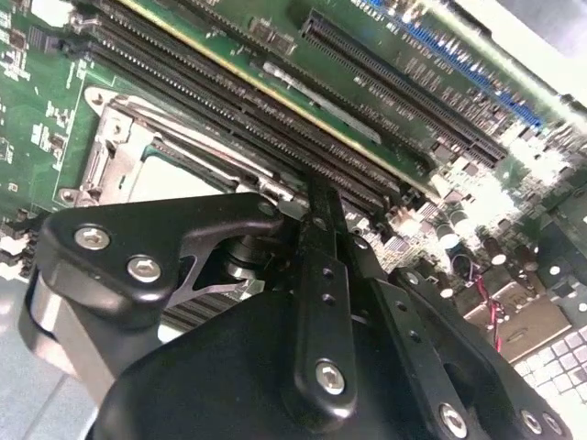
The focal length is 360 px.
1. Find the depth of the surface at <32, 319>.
76 mm
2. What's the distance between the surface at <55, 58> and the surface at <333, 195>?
123 mm
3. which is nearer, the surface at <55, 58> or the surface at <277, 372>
the surface at <277, 372>
